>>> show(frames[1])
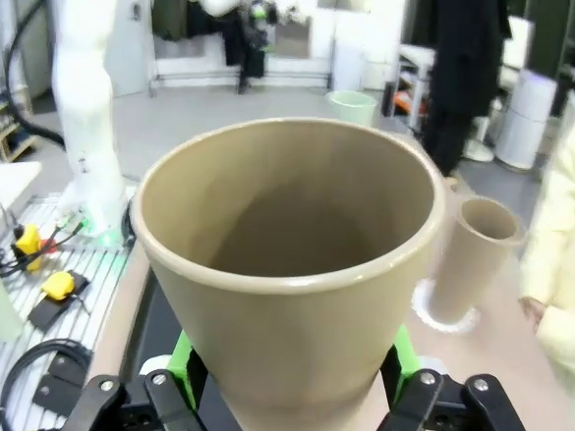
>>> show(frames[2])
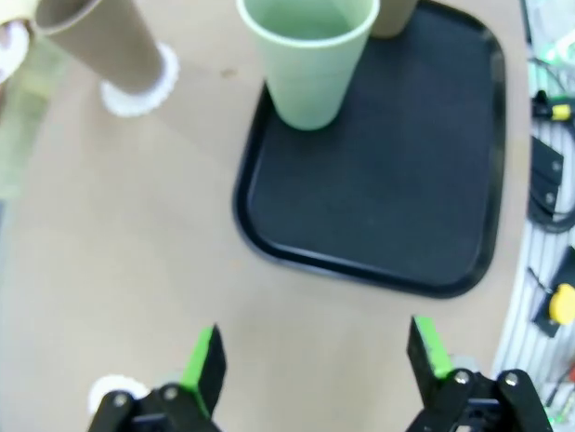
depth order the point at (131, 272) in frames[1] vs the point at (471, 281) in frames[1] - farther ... point at (131, 272) in frames[1]
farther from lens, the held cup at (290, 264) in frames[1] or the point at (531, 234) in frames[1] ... point at (531, 234) in frames[1]
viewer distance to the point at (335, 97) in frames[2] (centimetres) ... 26.0
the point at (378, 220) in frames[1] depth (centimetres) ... 11.5
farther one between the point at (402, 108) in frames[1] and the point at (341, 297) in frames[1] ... point at (402, 108) in frames[1]
